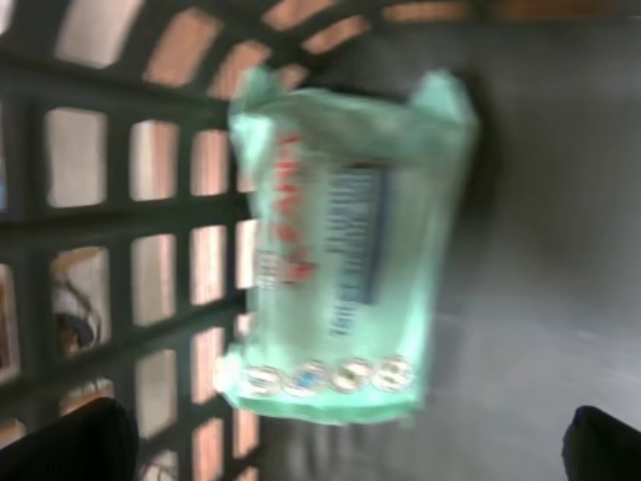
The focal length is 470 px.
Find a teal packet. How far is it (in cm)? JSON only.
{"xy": [353, 161], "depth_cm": 13.3}
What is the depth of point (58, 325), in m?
0.106
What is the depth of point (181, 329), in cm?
14.4
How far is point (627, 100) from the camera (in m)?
0.143
